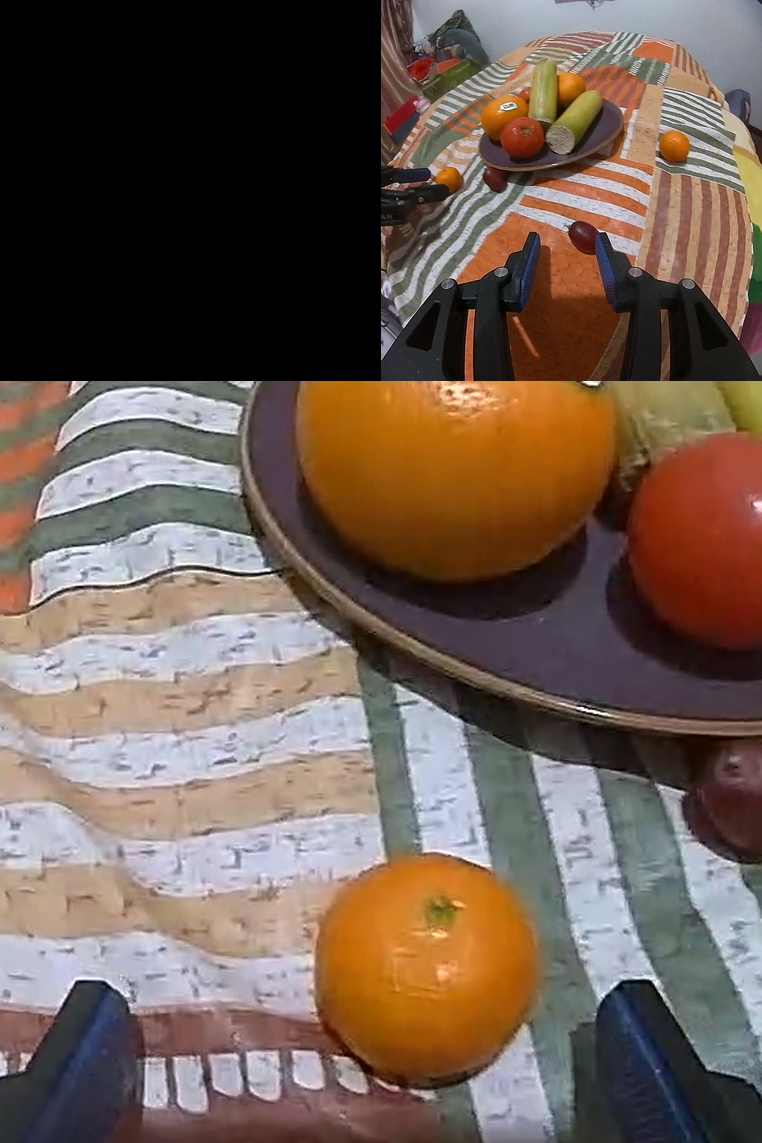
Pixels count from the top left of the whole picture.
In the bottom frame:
Query: I need the width of the small mandarin at pixel <425, 967>.
Result: 1.3 inches
Query: I want to know how far the tomato at pixel <736, 543> is from the camera.
Result: 5.7 inches
Query: Kindly provide the distance between the purple plate at pixel <506, 659> and the tomato at pixel <736, 543>.
Result: 1.9 inches
